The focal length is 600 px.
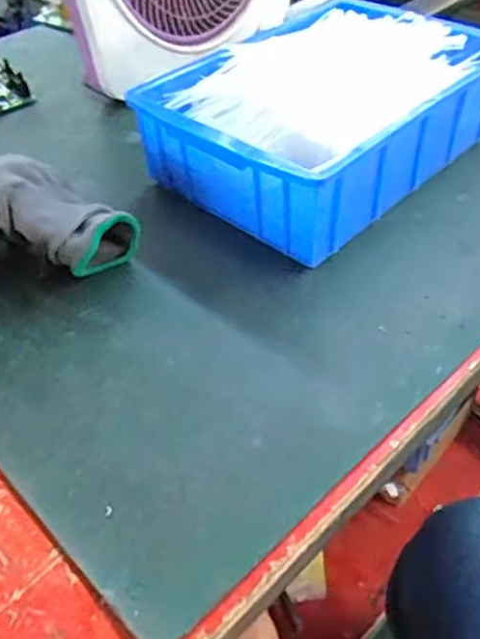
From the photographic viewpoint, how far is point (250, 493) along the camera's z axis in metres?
0.331

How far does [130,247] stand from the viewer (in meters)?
0.465

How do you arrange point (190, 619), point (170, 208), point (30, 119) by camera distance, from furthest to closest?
point (30, 119), point (170, 208), point (190, 619)

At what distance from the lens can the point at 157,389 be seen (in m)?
0.383

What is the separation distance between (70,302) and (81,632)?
22.6 centimetres

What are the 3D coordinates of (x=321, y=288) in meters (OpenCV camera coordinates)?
(0.059, -0.023, 0.436)

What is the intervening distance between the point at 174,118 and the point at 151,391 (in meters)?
0.207

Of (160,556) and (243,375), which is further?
(243,375)

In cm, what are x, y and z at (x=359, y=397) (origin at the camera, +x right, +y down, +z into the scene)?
(7.3, 4.7, 37.0)

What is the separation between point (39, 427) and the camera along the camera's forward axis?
36.7 centimetres

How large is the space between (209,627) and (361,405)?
0.150 m

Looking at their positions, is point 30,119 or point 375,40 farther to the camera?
point 30,119

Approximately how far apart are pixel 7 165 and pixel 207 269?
0.543 feet

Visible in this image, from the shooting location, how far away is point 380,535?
72.9 centimetres

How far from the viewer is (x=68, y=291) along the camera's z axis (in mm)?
446

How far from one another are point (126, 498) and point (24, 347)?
14.3cm

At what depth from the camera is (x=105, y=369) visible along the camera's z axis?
0.396 meters

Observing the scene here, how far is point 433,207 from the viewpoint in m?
0.514

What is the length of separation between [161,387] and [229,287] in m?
0.099

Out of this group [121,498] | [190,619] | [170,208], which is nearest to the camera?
[190,619]

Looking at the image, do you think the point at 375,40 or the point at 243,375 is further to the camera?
the point at 375,40

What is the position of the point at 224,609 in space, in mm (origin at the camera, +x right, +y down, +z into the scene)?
(-7, 139, 293)

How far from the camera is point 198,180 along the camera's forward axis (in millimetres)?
489
